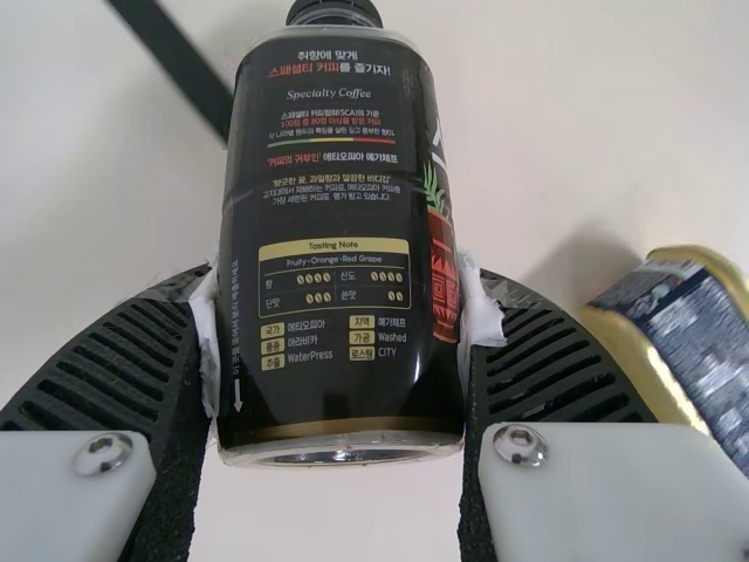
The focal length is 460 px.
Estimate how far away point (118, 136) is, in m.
0.207
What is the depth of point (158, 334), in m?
0.089
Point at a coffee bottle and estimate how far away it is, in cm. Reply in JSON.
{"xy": [334, 224], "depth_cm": 9.6}
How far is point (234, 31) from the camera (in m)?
0.212
